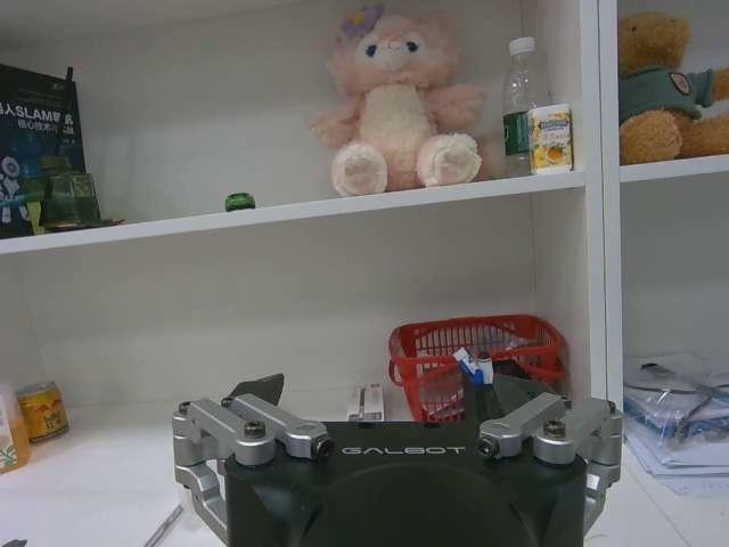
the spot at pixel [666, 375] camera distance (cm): 65
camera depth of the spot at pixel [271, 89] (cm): 75
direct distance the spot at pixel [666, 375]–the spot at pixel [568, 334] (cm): 17
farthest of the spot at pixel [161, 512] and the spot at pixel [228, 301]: spot at pixel [228, 301]
